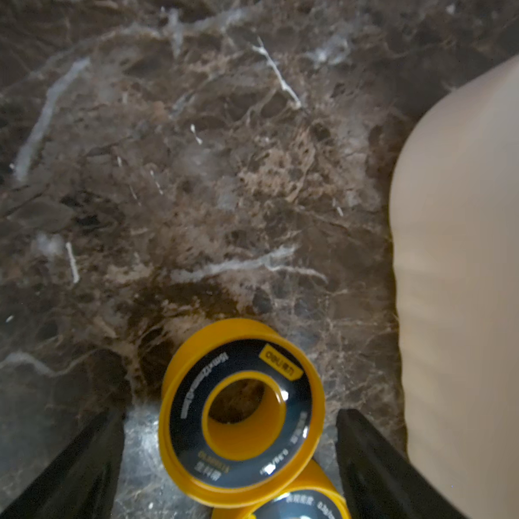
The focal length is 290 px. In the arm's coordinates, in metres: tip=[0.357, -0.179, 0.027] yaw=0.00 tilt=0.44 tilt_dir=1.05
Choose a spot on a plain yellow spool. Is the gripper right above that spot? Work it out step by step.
Plain yellow spool: at (232, 463)
Going straight down, the gripper lands at: (217, 397)
Offset right in the picture ~ 0.002 m
Offset up in the picture ~ -0.013 m
Picture right, in the arm's axes = (cos(yaw), sin(yaw)) = (cos(0.00), sin(0.00)) = (1.000, 0.000)
Picture up, in the arm's axes = (-sin(yaw), cos(yaw)) = (0.000, 1.000)
Move = offset right * picture right + offset up * picture up = 0.002 * (1.000, 0.000) + (-0.013) * (0.000, 1.000) = (0.002, -0.013) m
Goal = tip + move = (0.357, -0.179) + (0.002, -0.013) = (0.359, -0.192) m
Distance to move = sqrt(0.002**2 + (-0.013)**2) = 0.013 m
Lined up (within 0.02 m)? 0.013 < 0.02, so yes
